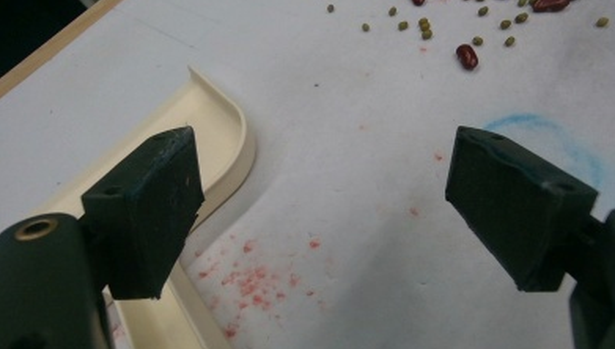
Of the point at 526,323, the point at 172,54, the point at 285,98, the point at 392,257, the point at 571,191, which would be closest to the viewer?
the point at 571,191

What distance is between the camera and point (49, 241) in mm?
64

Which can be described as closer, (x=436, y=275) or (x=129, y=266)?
(x=129, y=266)

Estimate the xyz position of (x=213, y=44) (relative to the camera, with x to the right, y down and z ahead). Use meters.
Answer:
(-0.071, -0.098, 0.256)

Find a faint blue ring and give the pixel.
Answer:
(559, 139)

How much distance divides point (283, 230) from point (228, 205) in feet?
0.12

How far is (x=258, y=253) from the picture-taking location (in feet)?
0.52

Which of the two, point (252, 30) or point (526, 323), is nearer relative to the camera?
point (526, 323)

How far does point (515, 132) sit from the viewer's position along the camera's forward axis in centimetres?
15.1

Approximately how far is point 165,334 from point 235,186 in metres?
0.07

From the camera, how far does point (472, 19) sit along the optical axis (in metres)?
0.19

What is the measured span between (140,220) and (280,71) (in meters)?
0.17

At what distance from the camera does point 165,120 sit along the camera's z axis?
0.731 feet

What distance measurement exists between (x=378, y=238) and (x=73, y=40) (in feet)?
1.18

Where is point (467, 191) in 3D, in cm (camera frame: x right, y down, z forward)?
(4.7, 0.5, 9.9)

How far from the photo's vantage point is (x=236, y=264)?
0.16 meters

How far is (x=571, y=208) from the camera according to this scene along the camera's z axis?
0.07 metres

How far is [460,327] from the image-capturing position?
0.12 metres

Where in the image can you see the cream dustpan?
(224, 129)
